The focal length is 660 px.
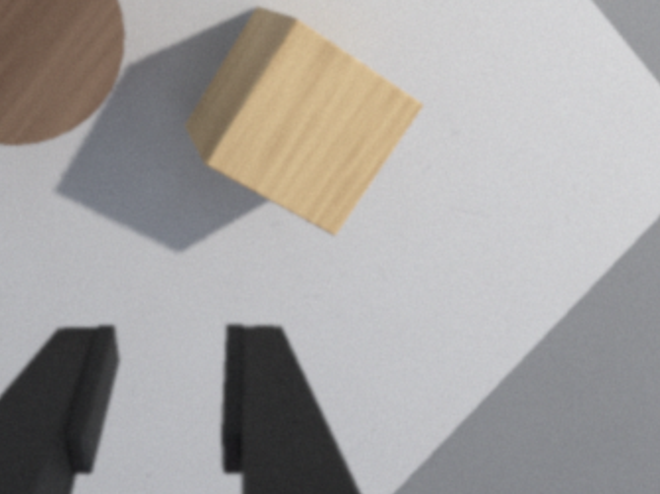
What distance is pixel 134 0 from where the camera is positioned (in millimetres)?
162

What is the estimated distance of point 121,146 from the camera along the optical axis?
17.7cm

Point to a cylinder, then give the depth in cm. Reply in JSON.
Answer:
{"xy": [2, 26], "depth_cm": 12.8}

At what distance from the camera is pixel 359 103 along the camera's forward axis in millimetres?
153

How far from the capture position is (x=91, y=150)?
174 mm

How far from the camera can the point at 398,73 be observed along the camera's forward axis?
0.195 metres

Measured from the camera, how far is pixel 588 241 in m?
0.244

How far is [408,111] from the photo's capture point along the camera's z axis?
15.8 centimetres

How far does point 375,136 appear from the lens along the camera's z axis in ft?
0.519

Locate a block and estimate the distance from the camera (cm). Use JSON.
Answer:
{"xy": [298, 121], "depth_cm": 15.0}
